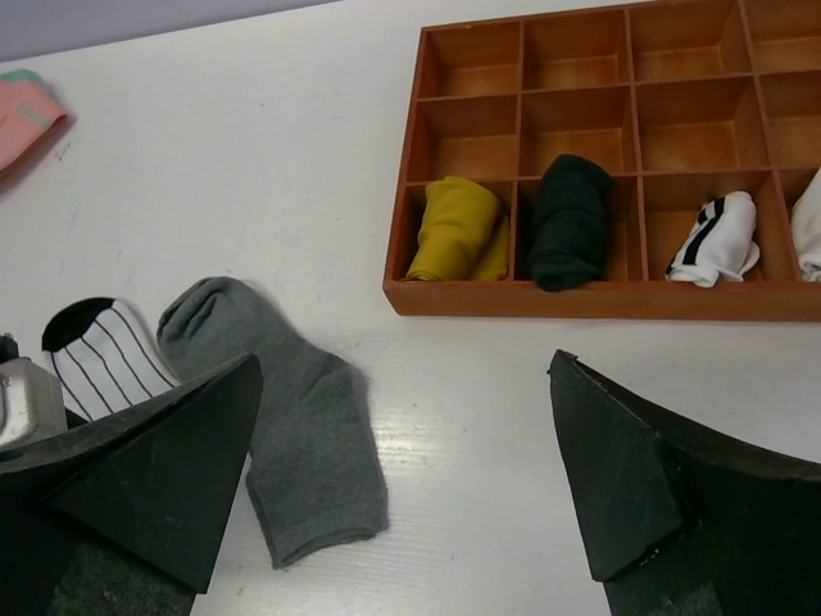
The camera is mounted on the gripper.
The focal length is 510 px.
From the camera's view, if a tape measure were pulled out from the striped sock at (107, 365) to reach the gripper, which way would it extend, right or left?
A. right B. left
A.
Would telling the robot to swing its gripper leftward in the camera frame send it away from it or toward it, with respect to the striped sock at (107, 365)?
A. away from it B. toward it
B.
